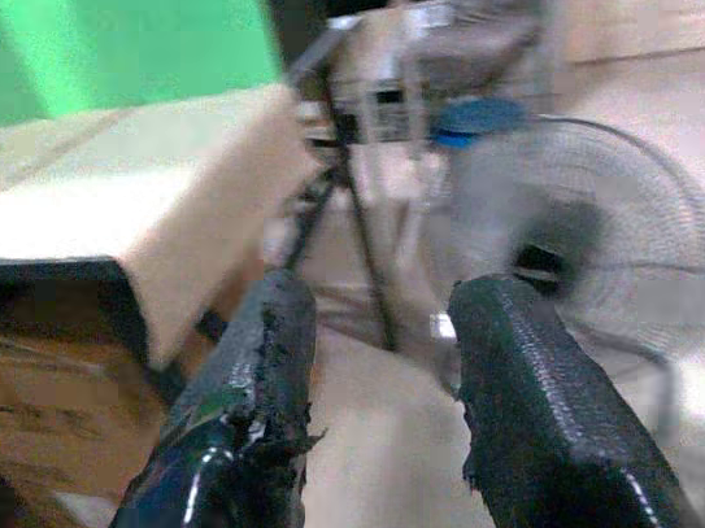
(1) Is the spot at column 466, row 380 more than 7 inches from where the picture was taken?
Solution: no
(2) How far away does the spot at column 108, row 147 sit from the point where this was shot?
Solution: 19.8 inches
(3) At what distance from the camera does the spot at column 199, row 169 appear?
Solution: 16.1 inches
